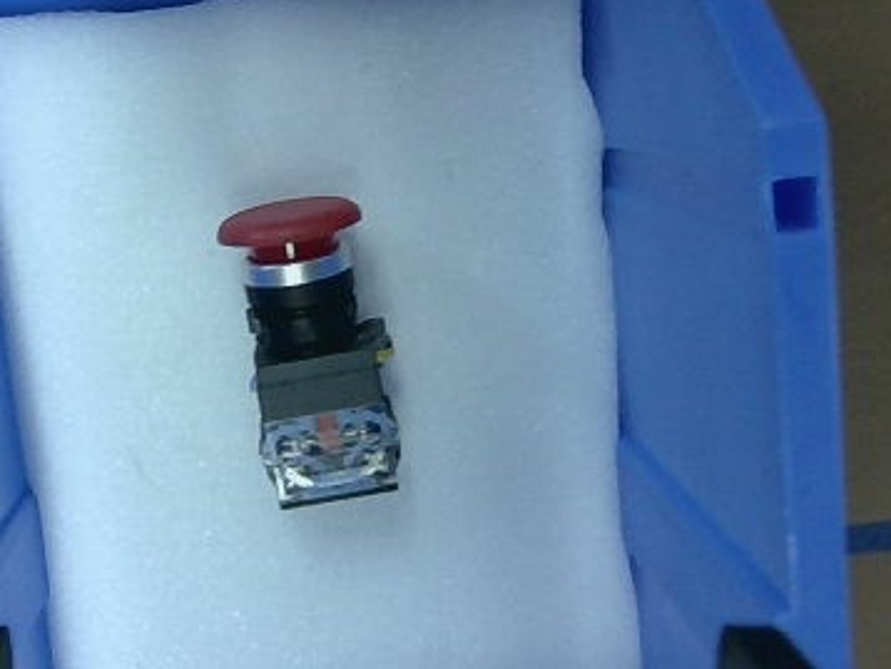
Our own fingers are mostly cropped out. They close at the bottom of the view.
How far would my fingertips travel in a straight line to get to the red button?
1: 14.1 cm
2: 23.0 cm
1
